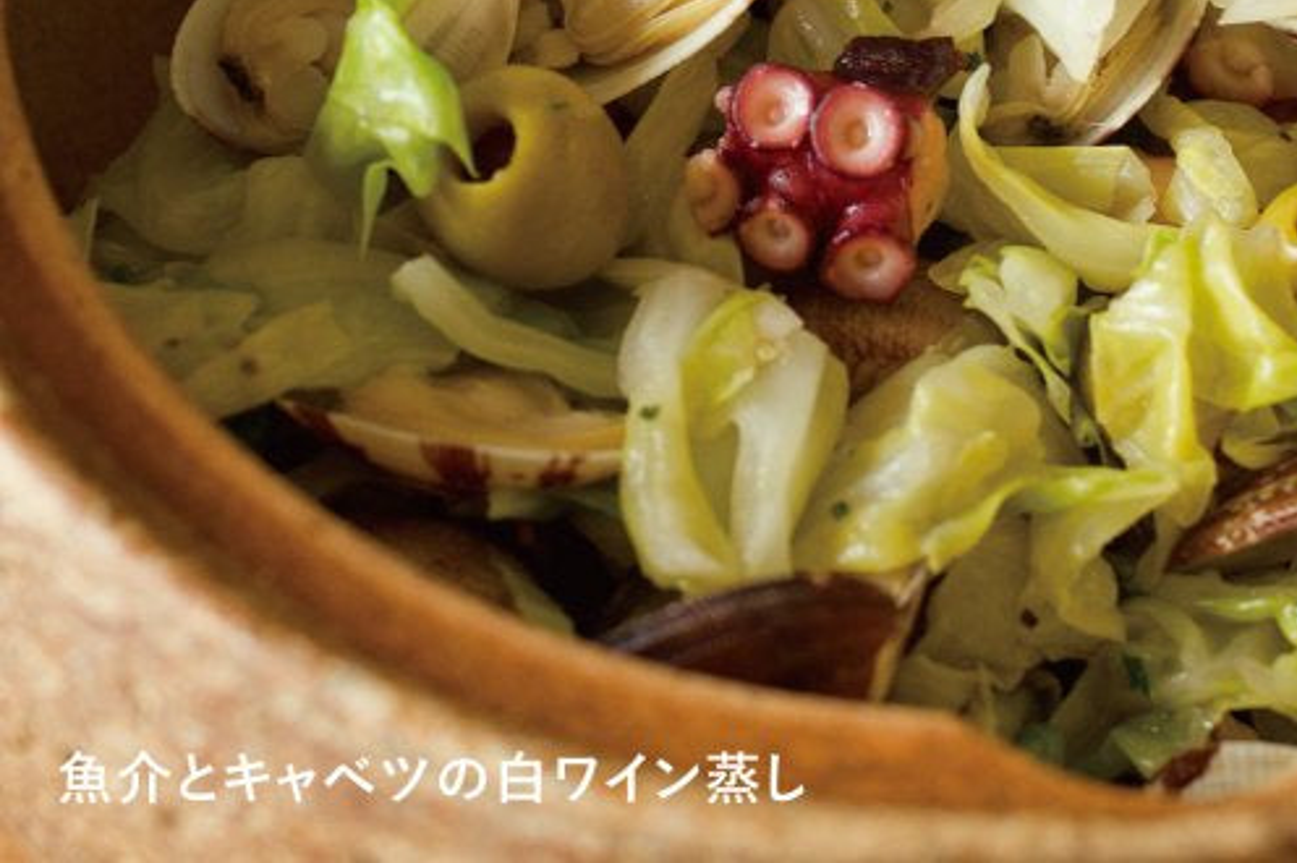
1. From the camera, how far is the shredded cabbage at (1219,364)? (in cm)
28.0cm
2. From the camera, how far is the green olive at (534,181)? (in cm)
27.6cm
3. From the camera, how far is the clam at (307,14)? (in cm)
29.9cm
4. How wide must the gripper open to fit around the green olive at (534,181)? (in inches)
0.8in
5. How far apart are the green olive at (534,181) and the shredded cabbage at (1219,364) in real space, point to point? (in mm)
67mm
